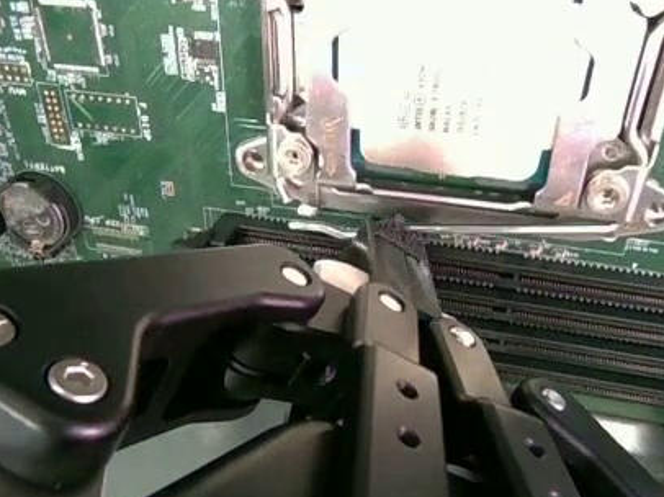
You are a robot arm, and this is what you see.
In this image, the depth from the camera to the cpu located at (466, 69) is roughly 13 cm.
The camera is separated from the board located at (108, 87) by 16 cm.
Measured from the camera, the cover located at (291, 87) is 14 cm away.
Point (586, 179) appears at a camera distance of 14 cm.
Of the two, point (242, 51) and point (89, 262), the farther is point (242, 51).
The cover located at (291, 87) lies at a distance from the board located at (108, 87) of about 5 cm.
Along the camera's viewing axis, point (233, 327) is 10 cm out.
